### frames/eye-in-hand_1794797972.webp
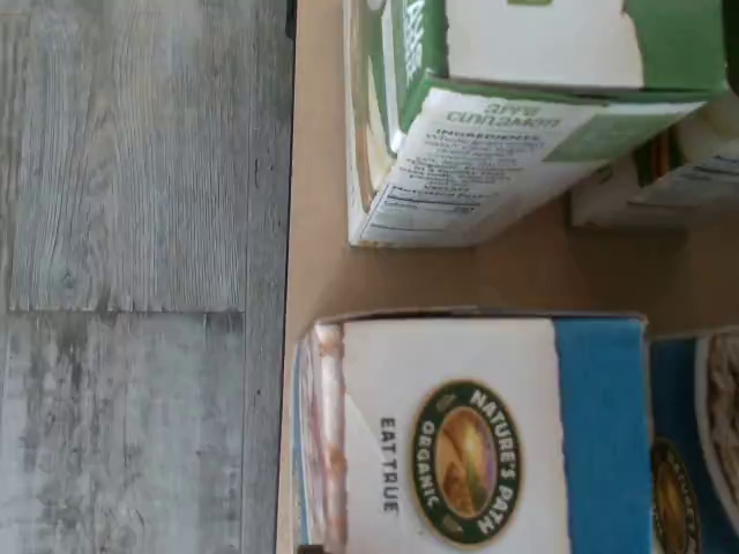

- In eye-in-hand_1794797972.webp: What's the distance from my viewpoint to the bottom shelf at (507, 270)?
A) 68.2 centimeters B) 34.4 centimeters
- B
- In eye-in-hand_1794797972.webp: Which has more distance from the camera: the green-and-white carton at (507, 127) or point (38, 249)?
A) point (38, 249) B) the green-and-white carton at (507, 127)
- A
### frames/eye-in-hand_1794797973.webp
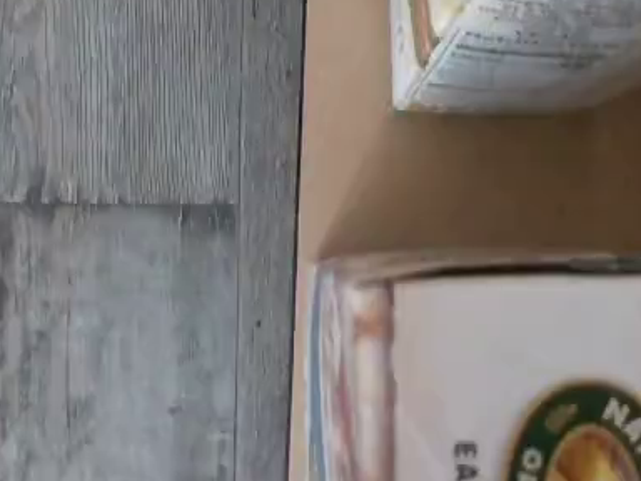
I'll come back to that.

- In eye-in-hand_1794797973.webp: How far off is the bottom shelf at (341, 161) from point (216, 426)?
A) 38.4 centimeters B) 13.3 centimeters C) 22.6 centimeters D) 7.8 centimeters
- B
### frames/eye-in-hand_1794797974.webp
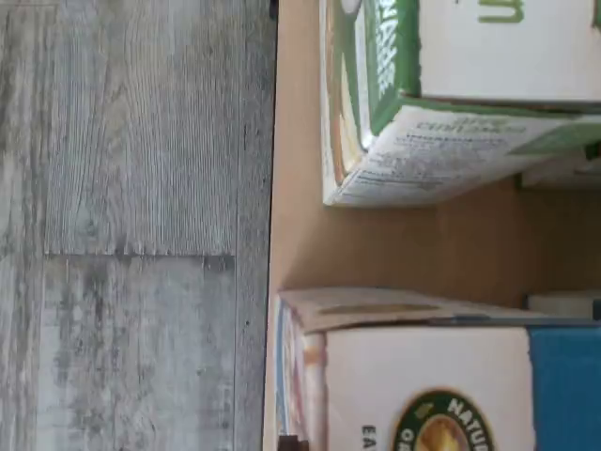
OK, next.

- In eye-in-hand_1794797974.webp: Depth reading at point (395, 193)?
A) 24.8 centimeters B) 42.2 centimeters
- A
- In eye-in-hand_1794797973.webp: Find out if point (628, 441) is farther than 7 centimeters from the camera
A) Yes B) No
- A
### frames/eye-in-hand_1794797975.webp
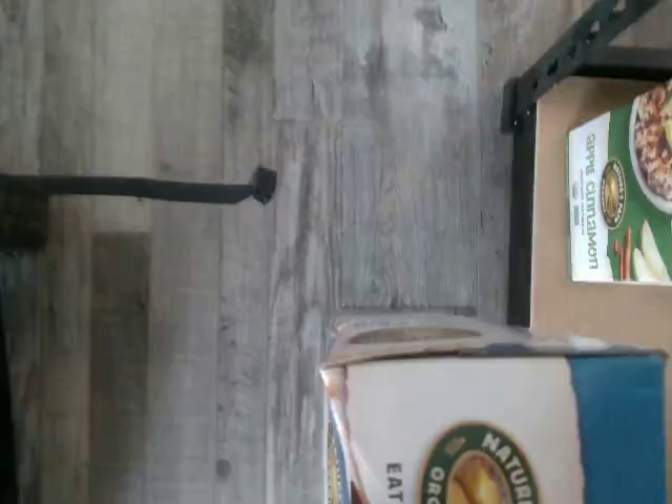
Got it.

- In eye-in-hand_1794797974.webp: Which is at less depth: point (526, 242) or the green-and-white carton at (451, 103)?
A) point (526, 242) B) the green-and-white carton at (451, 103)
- B
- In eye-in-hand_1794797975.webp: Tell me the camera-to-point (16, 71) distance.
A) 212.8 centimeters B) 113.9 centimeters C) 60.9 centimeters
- C
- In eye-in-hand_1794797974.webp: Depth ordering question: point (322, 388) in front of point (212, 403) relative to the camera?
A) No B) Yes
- B
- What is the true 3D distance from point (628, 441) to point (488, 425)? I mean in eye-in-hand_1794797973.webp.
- 1.6 centimeters
